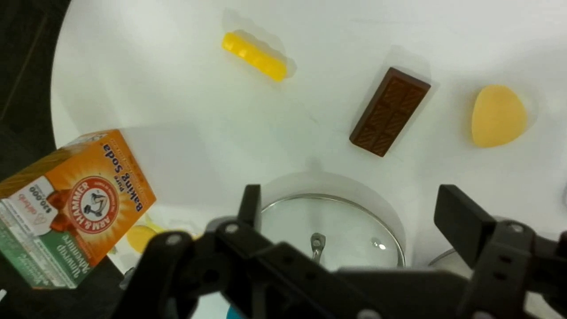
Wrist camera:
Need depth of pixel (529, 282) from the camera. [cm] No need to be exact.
9cm or so.
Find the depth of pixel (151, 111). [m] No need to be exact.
About 0.31m.
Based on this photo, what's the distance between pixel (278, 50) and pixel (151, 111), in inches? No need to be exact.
roughly 5in
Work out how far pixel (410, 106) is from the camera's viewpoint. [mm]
247mm from the camera.
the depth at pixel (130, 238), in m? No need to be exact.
0.40m, roughly.
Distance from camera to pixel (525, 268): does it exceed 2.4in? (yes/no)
yes
